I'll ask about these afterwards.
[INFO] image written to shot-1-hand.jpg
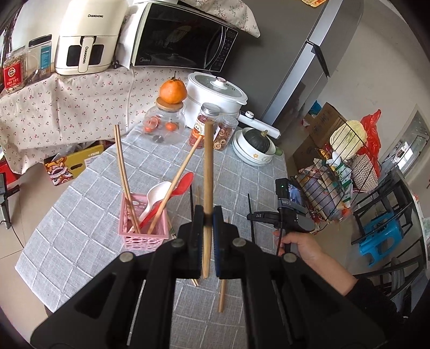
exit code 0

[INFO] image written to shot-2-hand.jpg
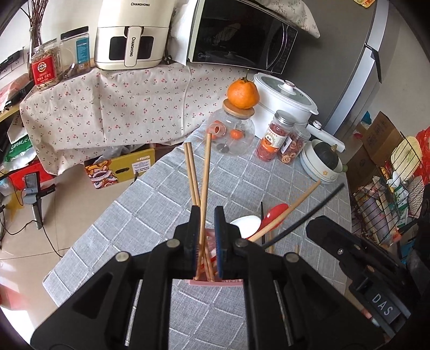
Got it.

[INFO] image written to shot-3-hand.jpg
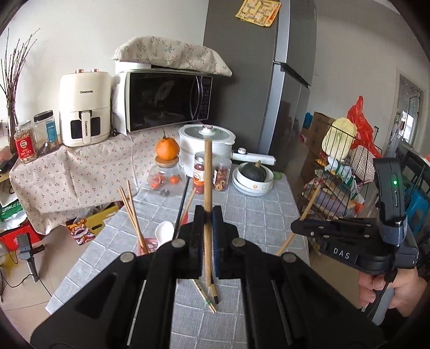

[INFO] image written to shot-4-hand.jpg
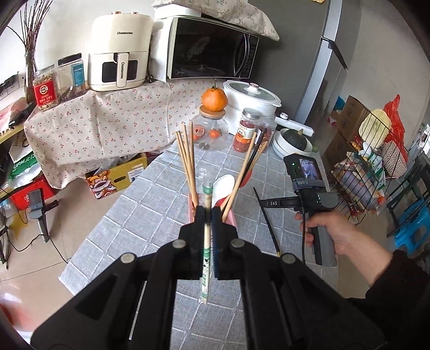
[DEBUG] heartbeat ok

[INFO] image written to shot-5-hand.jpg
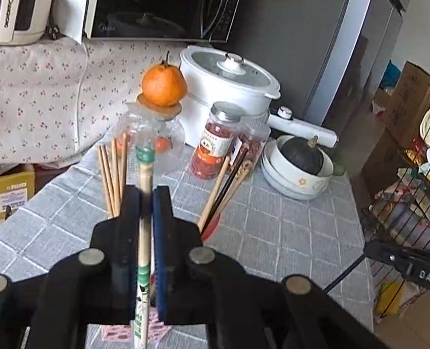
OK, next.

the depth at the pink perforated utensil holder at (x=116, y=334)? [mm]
304
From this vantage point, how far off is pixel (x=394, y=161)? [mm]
1204
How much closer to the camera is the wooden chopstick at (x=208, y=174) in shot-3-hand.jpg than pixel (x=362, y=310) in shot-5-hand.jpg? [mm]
351
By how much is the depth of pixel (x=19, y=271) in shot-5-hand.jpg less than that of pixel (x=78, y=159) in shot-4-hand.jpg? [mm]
150
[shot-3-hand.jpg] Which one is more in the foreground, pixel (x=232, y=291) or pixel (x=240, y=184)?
pixel (x=232, y=291)
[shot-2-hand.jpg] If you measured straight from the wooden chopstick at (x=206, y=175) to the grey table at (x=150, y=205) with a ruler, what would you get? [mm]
192
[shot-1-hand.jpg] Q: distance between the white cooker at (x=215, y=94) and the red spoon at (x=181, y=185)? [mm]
353
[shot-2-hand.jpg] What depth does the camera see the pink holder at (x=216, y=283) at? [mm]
161
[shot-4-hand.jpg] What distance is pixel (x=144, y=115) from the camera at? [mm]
602
